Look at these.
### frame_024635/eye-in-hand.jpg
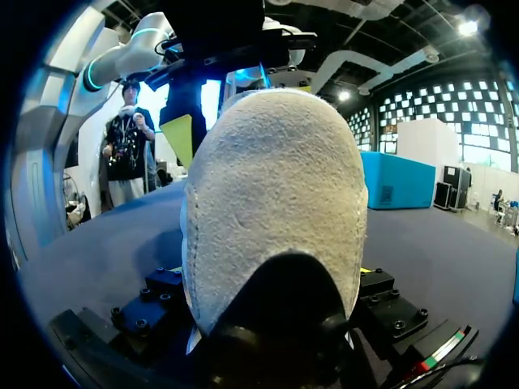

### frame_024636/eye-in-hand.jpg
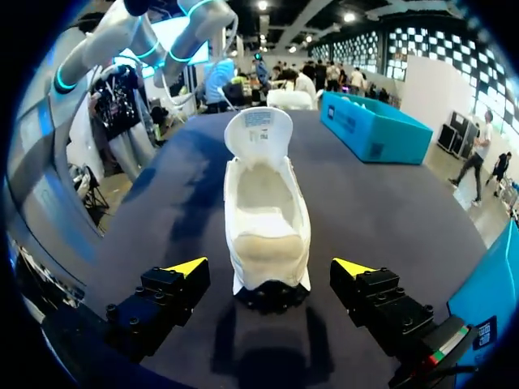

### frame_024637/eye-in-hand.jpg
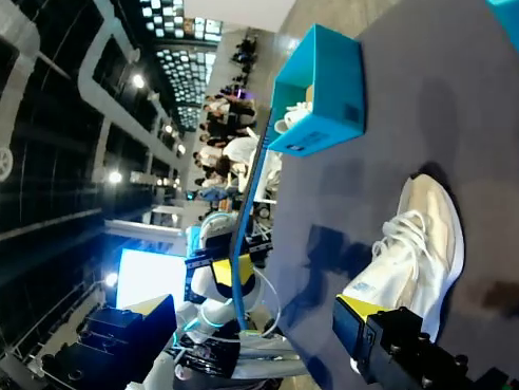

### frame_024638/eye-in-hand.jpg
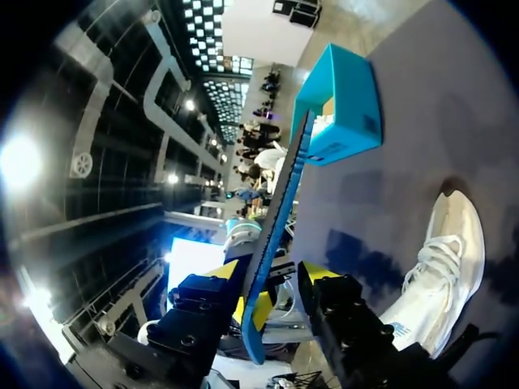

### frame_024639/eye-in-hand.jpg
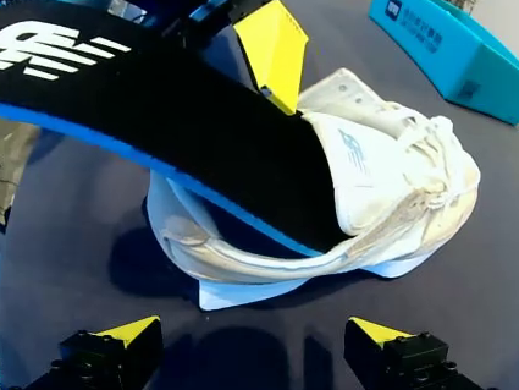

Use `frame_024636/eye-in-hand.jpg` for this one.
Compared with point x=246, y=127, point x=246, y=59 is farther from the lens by 402.0 cm.
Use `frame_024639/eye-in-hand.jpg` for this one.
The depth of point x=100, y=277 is 17.7 cm.
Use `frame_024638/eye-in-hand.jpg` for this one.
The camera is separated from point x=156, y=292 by 503.6 cm.
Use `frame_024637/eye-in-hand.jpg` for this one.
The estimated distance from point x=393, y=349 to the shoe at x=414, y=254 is 20.0 cm.
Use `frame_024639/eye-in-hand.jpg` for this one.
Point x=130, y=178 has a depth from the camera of 22.6 cm.
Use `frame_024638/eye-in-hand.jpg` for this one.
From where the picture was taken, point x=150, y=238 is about 498.4 cm away.
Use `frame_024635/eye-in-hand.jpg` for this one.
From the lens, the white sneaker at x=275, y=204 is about 5.1 cm away.
